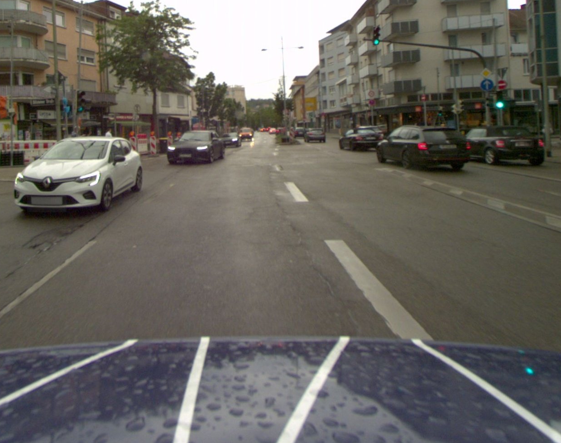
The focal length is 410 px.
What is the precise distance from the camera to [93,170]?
7.36 meters

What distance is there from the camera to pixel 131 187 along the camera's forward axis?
9.27 meters

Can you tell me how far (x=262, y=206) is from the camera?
8.68 metres

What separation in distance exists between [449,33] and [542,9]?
25.6 m

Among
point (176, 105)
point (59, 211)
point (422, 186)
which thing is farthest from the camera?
point (176, 105)

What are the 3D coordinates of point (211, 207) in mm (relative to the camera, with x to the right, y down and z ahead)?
(-1482, -298, 8561)

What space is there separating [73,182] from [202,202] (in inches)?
117

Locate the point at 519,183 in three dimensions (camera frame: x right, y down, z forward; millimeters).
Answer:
(5949, -1120, 11948)

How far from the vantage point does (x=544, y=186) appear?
11.4 meters

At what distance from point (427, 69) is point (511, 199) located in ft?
117

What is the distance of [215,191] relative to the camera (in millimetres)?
10624

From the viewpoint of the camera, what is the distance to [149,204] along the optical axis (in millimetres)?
8970

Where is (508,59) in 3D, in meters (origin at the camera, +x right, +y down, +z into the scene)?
(21.13, -15.53, 41.16)

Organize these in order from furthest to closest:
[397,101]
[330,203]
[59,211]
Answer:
[397,101] → [330,203] → [59,211]

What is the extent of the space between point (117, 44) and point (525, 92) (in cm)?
3836

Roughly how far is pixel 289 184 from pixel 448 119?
35.8 meters

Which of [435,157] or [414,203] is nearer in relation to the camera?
[414,203]

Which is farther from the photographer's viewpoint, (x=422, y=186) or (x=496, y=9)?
(x=496, y=9)

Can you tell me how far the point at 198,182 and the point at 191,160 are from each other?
16.3 feet

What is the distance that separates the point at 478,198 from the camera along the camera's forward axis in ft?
31.7

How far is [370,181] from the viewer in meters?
12.2

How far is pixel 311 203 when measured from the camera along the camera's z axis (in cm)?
906

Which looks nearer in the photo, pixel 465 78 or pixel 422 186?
pixel 422 186
